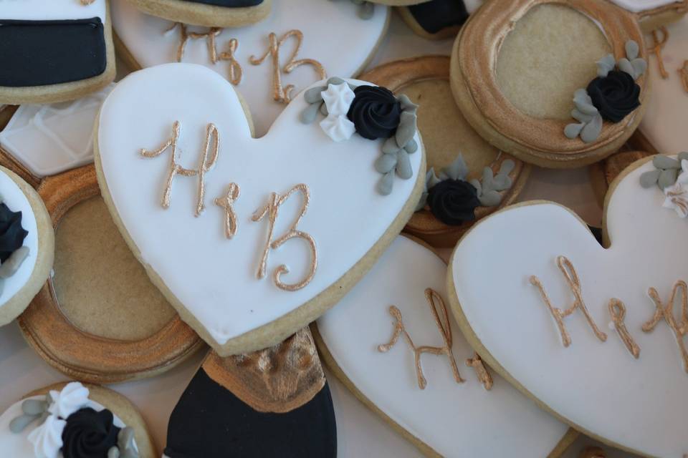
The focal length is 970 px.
Operator: Quick one: depth of point x=84, y=305?
Robot: 28 cm.
Operator: How far is point x=77, y=209 from me, looking through this camera?
Robot: 29 cm.
Operator: I need the actual distance from the oval cookie at x=99, y=296 to the heart-shaped cookie at x=250, y=198, not the on-screen one.
Robot: 5 cm.
Operator: Need depth of point x=271, y=318 from the camera.
Robot: 26 cm.
Operator: The gold circular frame at x=87, y=345 is how far from the cookie decoration cluster at x=368, y=123?
Robot: 10 cm.
Operator: depth of the cookie decoration cluster at x=368, y=123
Robot: 27 cm.
Operator: Hey, which is nearer the camera, the gold circular frame at x=87, y=345 or point x=403, y=49?
Robot: The gold circular frame at x=87, y=345.
Operator: Say the depth of the black icing rose at x=375, y=112.
Robot: 27 cm.
